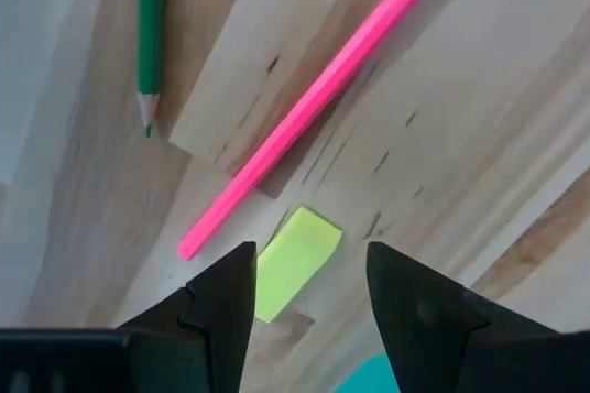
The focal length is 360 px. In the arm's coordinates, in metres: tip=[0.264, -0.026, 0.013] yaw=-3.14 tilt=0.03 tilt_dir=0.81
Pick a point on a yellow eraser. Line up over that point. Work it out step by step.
Yellow eraser: pixel (296, 261)
Spot straight below the gripper: (314, 222)
Offset right in the image ≈ -0.006 m
Offset up in the image ≈ -0.018 m
Image right, in the arm's axes = (cos(yaw), sin(yaw)) = (cos(-3.14), sin(-3.14)) = (-1.000, -0.002)
Image up, in the arm's axes = (-sin(yaw), cos(yaw)) = (0.002, -1.000)
Move = offset right × image right + offset up × image up = -0.006 × (-1.000, -0.002) + (-0.018) × (0.002, -1.000) = (0.006, 0.018) m
New position = tip + move = (0.264, -0.026) + (0.006, 0.018) = (0.270, -0.008) m
Length of the move = √(0.006² + 0.018²) = 0.019 m
Lined up already (within 0.02 m)? 0.019 < 0.02, so yes
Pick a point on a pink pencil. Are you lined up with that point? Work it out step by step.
Pink pencil: pixel (294, 118)
Spot straight below the gripper: (314, 222)
Offset right in the image ≈ -0.008 m
Offset up in the image ≈ 0.039 m
Image right, in the arm's axes = (cos(yaw), sin(yaw)) = (cos(-3.14), sin(-3.14)) = (-1.000, -0.002)
Image up, in the arm's axes = (-sin(yaw), cos(yaw)) = (0.002, -1.000)
Move = offset right × image right + offset up × image up = -0.008 × (-1.000, -0.002) + 0.039 × (0.002, -1.000) = (0.008, -0.039) m
New position = tip + move = (0.264, -0.026) + (0.008, -0.039) = (0.272, -0.065) m
Length of the move = √(0.008² + (-0.039)²) = 0.040 m
Lined up (within 0.02 m)? 0.040 ≥ 0.02, so no
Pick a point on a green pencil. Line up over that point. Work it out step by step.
Green pencil: pixel (151, 57)
Spot straight below the gripper: (314, 222)
Offset right in the image ≈ -0.053 m
Offset up in the image ≈ 0.058 m
Image right, in the arm's axes = (cos(yaw), sin(yaw)) = (cos(-3.14), sin(-3.14)) = (-1.000, -0.002)
Image up, in the arm's axes = (-sin(yaw), cos(yaw)) = (0.002, -1.000)
Move = offset right × image right + offset up × image up = -0.053 × (-1.000, -0.002) + 0.058 × (0.002, -1.000) = (0.053, -0.058) m
New position = tip + move = (0.264, -0.026) + (0.053, -0.058) = (0.317, -0.084) m
Length of the move = √(0.053² + (-0.058)²) = 0.079 m
Lined up already (within 0.02 m)? 0.079 ≥ 0.02, so no
